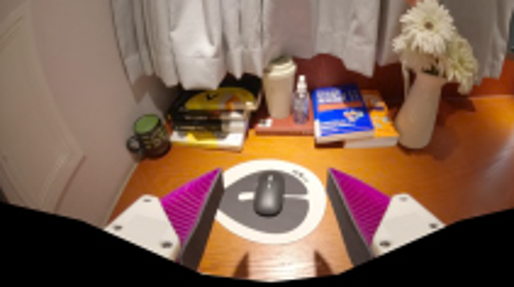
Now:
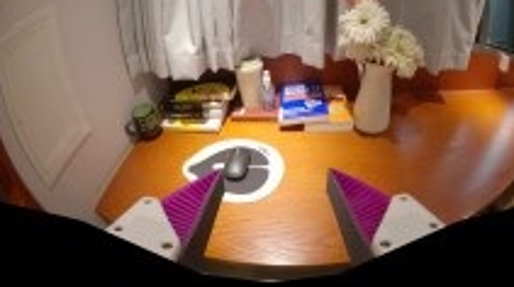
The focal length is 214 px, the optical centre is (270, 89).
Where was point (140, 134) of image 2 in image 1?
[144, 151]
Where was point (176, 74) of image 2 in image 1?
[188, 81]
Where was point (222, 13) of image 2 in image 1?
[250, 2]
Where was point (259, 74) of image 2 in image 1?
[292, 79]
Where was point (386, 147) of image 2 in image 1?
[429, 165]
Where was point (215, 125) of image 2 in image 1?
[237, 141]
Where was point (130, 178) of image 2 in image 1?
hidden
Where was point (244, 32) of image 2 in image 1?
[277, 28]
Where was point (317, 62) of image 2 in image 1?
[367, 68]
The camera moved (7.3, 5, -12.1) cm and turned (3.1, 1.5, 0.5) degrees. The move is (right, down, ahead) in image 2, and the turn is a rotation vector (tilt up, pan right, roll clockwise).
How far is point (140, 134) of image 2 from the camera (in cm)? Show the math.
Match in image 1: (144, 151)
Lens distortion: too large to triangulate
Depth by eye ≈ 59.4 cm
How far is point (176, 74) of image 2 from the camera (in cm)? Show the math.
Match in image 1: (188, 81)
Lens distortion: too large to triangulate
Depth by eye ≈ 54.2 cm
